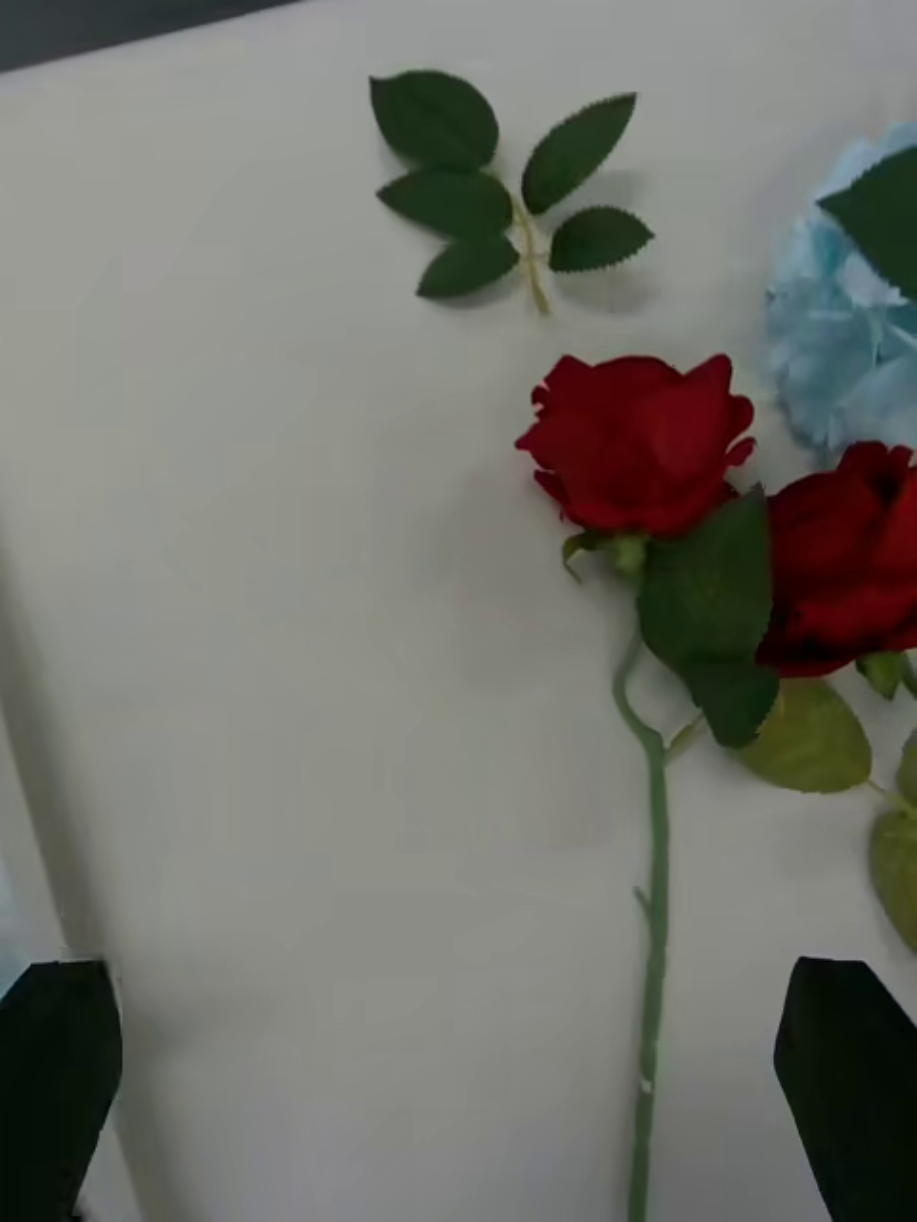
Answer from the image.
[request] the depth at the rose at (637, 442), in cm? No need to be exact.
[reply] 25 centimeters
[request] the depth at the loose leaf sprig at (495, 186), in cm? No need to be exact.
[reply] 33 centimeters
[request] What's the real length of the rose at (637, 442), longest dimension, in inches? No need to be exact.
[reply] 3 inches
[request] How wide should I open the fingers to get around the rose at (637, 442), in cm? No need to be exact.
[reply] 6 centimeters
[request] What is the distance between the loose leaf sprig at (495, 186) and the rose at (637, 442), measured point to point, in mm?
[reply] 159 millimeters
